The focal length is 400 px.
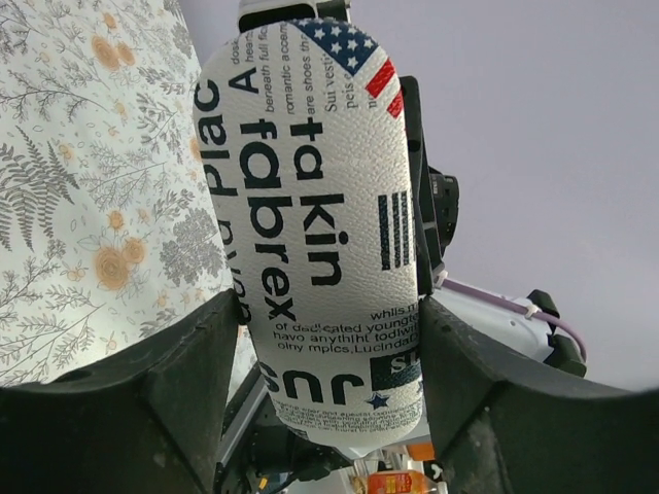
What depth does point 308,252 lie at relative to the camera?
0.12m

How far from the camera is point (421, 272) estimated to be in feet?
0.47

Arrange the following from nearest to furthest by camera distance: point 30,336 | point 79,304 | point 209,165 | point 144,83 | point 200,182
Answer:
point 209,165
point 30,336
point 79,304
point 144,83
point 200,182

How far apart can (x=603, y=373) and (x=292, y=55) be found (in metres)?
0.92

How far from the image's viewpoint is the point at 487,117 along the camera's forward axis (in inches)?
27.07

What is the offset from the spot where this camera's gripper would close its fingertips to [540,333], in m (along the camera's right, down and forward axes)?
(0.188, 0.055, 0.205)

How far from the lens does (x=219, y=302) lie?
132 mm

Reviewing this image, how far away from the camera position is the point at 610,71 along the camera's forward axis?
635 millimetres

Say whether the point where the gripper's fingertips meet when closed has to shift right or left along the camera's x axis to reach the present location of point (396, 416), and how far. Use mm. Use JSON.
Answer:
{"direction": "right", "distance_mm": 27}

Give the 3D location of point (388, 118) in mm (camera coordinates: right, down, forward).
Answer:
(15, -34, 103)

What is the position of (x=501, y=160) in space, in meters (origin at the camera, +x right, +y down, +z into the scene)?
(0.302, -0.160, 0.705)

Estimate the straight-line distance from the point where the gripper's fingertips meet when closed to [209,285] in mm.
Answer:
459

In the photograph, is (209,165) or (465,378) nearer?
(465,378)

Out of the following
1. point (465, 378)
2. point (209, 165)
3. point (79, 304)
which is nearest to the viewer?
point (465, 378)

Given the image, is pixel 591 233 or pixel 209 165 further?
pixel 591 233

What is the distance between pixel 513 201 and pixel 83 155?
2.173 ft

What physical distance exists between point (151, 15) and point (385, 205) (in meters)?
0.65

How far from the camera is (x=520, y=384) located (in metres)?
0.07

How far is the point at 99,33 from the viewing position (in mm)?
471

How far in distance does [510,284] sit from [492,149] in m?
0.26

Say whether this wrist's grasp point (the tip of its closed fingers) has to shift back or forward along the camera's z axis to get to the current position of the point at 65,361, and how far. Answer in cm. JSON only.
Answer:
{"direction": "forward", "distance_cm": 18.9}

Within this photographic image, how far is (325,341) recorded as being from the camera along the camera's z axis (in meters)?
0.13

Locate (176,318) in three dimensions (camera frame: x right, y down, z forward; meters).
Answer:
(-0.189, 0.083, 0.490)

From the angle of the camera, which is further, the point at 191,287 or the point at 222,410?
the point at 191,287

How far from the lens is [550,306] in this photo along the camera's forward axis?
1.305 feet

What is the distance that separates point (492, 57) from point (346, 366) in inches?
26.99

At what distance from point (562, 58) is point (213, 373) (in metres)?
0.75
